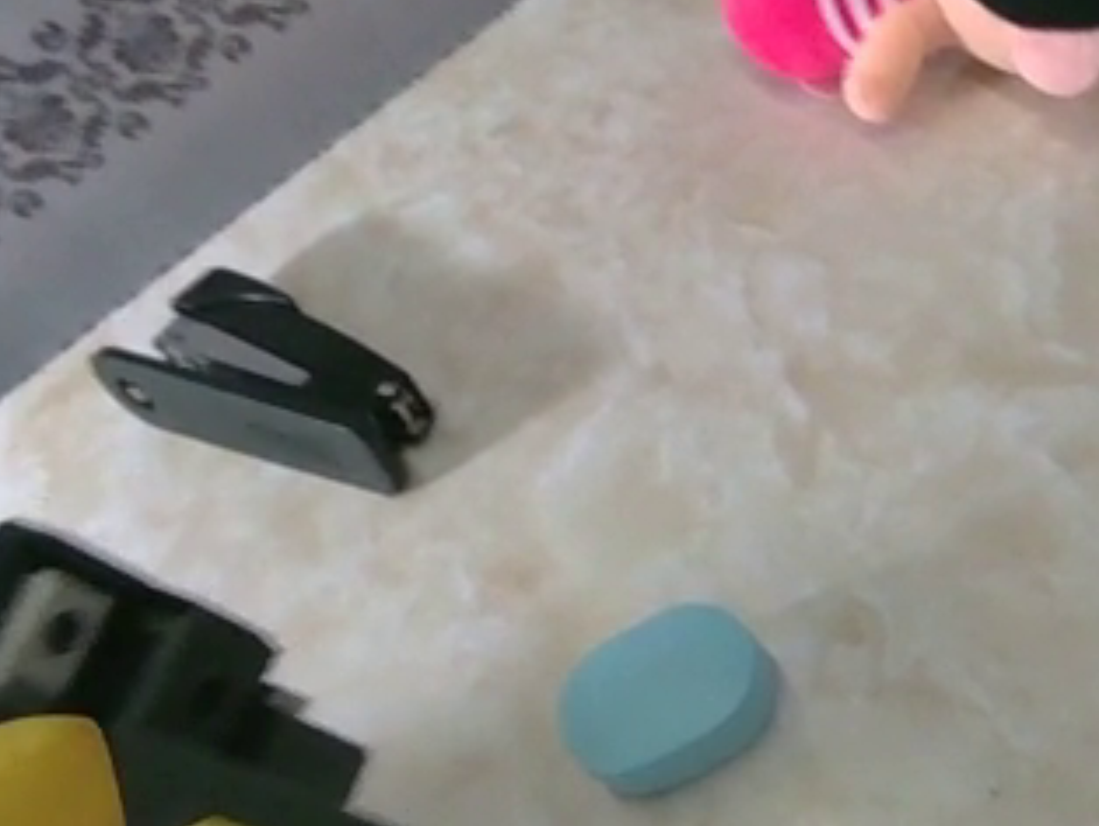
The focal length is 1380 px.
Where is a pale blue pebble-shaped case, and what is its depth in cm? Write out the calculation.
Location: (670, 698)
Edges: (573, 754), (763, 650)
Apparent size = √((763 − 573)² + (754 − 650)²) = 217 px
Actual size ≈ 5.9 cm
Depth = focal length × actual size / apparent size = 1380 × 5.9 / 217 = 37.5 cm
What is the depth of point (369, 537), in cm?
48.3
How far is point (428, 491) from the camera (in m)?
0.486
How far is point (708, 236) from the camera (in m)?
0.514
